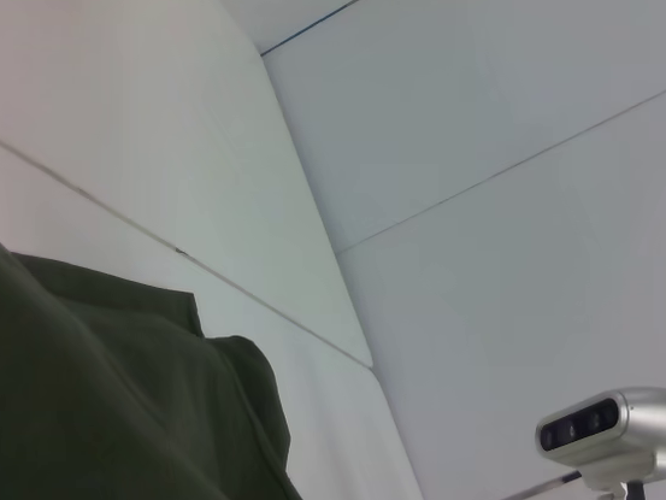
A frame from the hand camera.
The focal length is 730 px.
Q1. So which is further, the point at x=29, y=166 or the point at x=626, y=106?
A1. point at x=626, y=106

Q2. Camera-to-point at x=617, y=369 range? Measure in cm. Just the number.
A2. 84.3

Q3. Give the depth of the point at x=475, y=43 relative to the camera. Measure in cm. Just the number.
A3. 104.5

